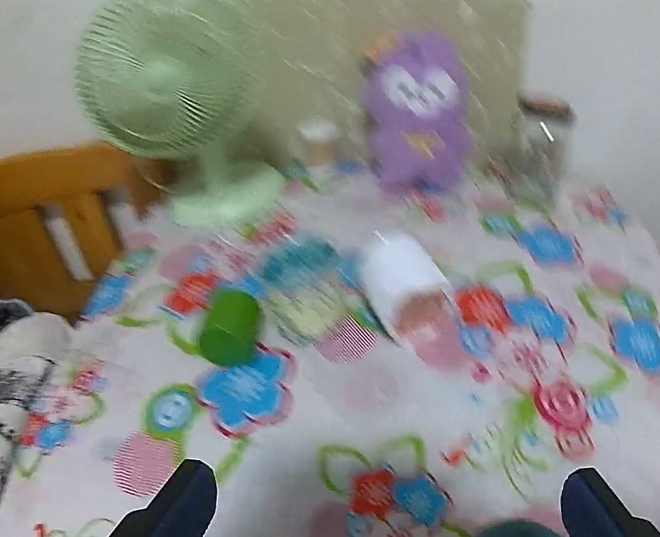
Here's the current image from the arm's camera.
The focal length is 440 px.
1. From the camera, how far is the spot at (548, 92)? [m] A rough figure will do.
0.60 m
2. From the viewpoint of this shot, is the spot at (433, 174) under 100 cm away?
Yes
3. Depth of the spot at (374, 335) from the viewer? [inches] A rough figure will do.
15 in
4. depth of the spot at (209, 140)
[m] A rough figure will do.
0.49 m
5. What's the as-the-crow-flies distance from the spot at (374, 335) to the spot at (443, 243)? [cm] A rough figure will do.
17 cm
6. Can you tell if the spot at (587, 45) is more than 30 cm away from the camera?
Yes
